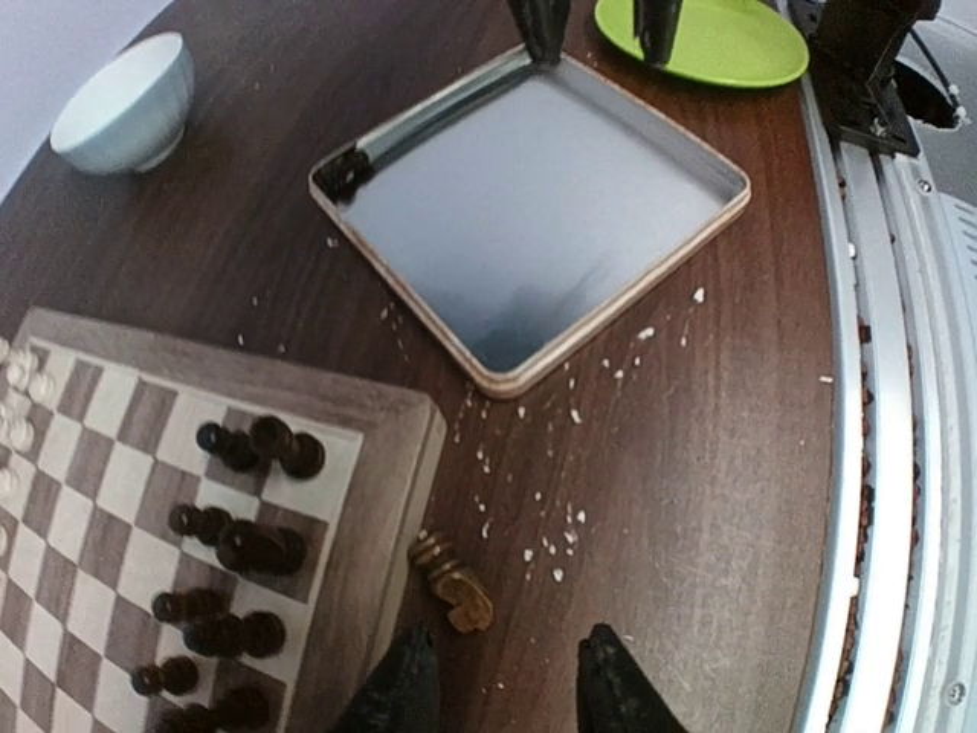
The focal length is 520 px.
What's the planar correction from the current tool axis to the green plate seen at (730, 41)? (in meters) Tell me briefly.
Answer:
You'd move 0.155 m right and 0.187 m up.
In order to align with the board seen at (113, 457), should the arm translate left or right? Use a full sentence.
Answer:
The board seen at (113, 457) is positioned to the gripper's left.
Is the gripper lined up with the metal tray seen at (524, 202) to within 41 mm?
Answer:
no
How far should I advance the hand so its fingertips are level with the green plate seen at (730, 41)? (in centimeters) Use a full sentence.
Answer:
Along where the gripper points, the separation between its tips and the green plate seen at (730, 41) is 29.4 cm.
